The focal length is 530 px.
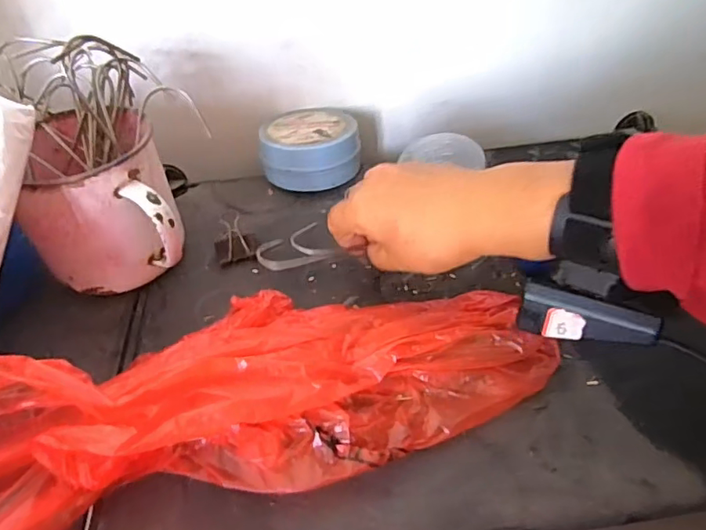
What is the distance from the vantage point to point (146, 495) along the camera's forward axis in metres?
0.281

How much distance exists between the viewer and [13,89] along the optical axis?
392 millimetres

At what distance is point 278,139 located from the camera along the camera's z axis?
1.564ft

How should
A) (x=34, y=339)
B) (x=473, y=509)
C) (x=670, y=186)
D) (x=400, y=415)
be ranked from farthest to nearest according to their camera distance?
1. (x=34, y=339)
2. (x=400, y=415)
3. (x=473, y=509)
4. (x=670, y=186)

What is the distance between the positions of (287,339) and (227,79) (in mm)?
300

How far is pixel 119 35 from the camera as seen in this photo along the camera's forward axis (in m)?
0.484

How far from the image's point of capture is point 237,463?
279 mm

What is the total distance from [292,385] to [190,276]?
16.7 cm

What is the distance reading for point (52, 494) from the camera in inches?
10.08

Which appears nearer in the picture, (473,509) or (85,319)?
(473,509)

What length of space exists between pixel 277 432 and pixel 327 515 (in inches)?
1.95

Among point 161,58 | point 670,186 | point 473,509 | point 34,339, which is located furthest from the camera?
point 161,58

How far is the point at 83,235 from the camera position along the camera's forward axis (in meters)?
0.353

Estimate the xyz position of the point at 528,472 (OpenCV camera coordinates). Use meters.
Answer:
(0.096, 0.113, 0.287)

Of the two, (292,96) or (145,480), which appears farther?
(292,96)

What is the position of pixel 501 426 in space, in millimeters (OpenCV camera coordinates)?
(87, 95, 309)

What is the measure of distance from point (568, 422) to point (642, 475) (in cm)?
4.5

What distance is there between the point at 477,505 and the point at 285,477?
3.94 inches

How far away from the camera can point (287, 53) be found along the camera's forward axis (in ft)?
1.665

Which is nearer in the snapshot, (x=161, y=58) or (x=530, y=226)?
(x=530, y=226)

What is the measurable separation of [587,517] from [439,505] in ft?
0.238

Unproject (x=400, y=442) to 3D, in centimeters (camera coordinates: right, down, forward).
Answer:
(2.6, 9.8, 29.0)

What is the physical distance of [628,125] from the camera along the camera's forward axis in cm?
55.2
